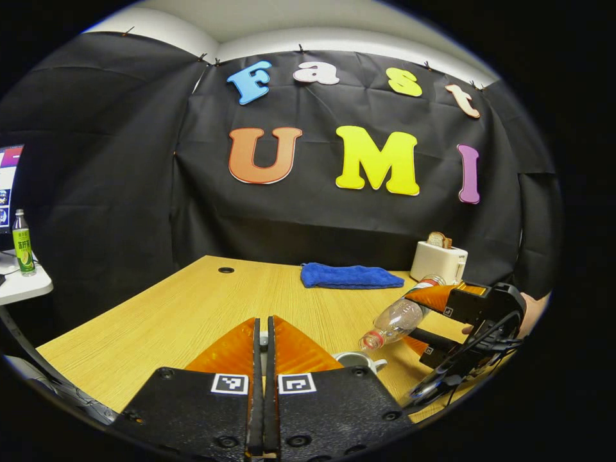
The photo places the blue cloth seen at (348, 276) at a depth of 61cm.
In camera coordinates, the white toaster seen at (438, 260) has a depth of 57cm.
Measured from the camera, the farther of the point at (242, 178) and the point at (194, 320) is the point at (242, 178).
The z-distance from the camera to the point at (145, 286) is 63cm.
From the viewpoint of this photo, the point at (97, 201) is 41cm away.
